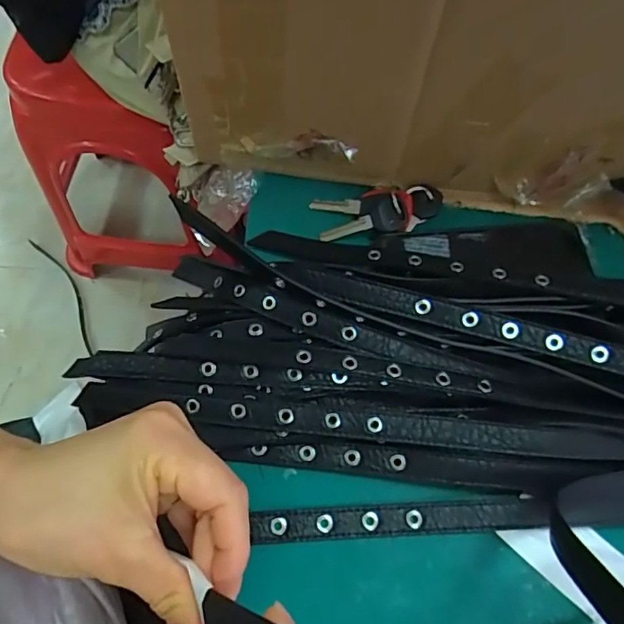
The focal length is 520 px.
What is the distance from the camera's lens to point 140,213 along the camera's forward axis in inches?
50.72

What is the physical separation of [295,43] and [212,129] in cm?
10.2

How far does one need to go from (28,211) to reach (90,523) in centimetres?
116.5

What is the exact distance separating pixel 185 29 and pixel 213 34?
1.9 cm

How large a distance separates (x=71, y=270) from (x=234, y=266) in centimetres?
90.3

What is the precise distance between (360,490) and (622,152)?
0.298 m

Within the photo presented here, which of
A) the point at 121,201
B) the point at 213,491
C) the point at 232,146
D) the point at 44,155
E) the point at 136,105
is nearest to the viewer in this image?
the point at 213,491

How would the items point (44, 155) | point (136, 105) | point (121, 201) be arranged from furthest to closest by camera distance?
point (121, 201)
point (44, 155)
point (136, 105)

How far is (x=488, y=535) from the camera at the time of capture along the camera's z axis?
331mm

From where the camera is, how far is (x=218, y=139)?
1.339ft

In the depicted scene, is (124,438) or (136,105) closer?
(124,438)

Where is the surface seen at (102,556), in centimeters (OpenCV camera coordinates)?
(-8.5, 9.9, 21.2)

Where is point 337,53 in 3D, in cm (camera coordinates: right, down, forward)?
(1.6, -16.5, 33.3)

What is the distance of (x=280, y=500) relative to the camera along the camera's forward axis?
335 millimetres

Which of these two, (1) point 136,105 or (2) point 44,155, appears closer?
(1) point 136,105

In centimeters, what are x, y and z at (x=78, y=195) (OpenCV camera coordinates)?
(-53.0, -26.4, 118.9)

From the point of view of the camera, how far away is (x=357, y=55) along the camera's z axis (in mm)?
333

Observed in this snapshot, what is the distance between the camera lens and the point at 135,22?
0.614m

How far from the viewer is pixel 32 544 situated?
0.209 metres

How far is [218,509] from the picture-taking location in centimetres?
21.4

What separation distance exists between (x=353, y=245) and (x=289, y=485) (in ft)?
0.609

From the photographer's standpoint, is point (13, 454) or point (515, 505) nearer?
point (13, 454)

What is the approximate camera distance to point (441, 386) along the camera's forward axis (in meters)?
0.341
